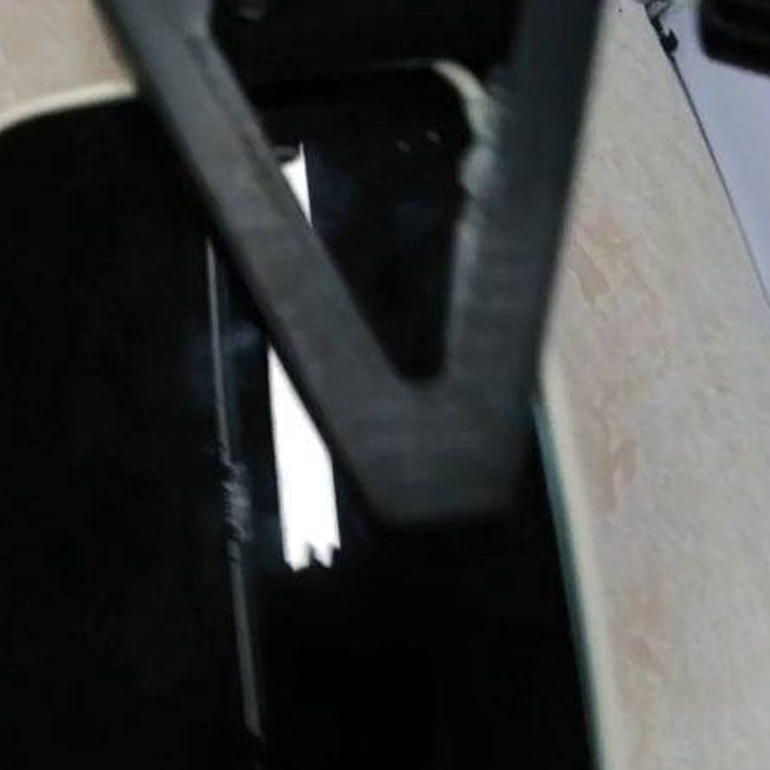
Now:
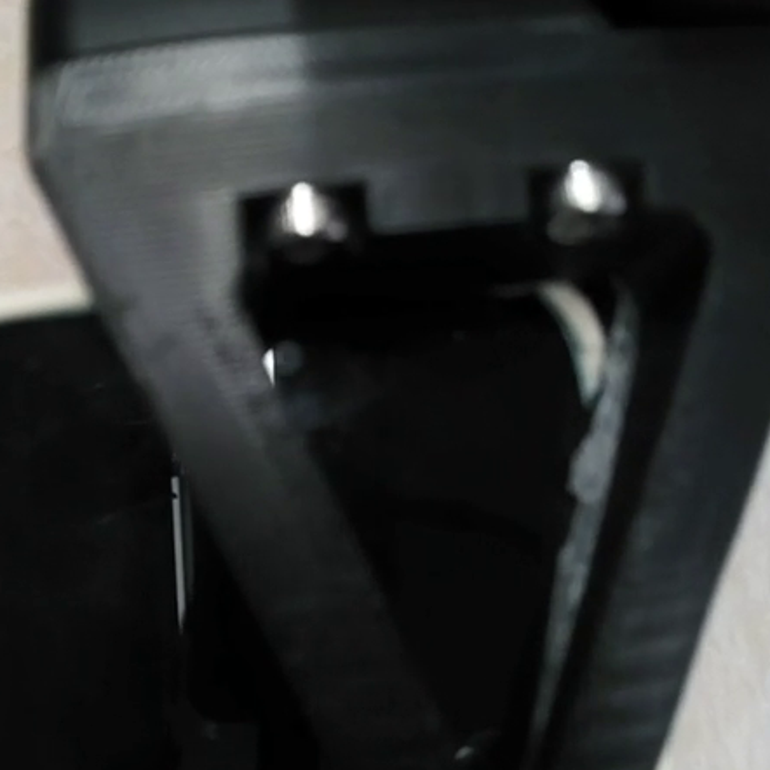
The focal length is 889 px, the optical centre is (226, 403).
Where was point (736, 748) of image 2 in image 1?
[764, 711]
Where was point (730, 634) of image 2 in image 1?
[752, 603]
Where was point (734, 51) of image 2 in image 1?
out of view
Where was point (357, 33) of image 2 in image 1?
out of view
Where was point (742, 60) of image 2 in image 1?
out of view
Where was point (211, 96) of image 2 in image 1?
out of view
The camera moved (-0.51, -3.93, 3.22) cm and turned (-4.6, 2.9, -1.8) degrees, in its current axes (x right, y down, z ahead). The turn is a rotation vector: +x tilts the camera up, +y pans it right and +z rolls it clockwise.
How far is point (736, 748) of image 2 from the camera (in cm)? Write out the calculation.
In image 1: (764, 711)
Lens distortion: too large to triangulate
Depth ≈ 38.3 cm
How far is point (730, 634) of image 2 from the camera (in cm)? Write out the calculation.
In image 1: (752, 603)
Lens distortion: too large to triangulate
Depth ≈ 40.7 cm
